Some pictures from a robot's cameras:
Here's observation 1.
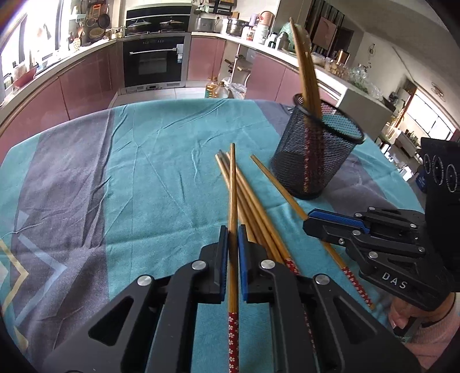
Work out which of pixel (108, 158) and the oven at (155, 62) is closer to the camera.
pixel (108, 158)
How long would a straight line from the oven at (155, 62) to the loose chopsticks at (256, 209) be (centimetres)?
231.0 cm
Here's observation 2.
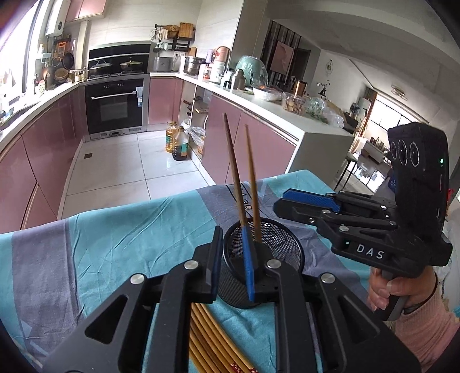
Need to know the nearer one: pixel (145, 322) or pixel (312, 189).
pixel (145, 322)
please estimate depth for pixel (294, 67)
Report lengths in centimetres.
314.4 cm
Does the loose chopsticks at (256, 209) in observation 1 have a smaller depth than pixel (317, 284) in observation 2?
no
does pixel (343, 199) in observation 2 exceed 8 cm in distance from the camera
yes
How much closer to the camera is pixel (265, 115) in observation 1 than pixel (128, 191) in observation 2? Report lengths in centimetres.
96.8 cm
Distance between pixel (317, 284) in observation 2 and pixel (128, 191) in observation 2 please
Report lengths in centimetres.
148.8 cm
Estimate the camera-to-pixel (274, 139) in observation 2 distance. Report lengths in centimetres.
75.2 cm
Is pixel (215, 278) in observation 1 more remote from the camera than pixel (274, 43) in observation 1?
no
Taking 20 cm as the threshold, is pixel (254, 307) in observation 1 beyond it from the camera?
no
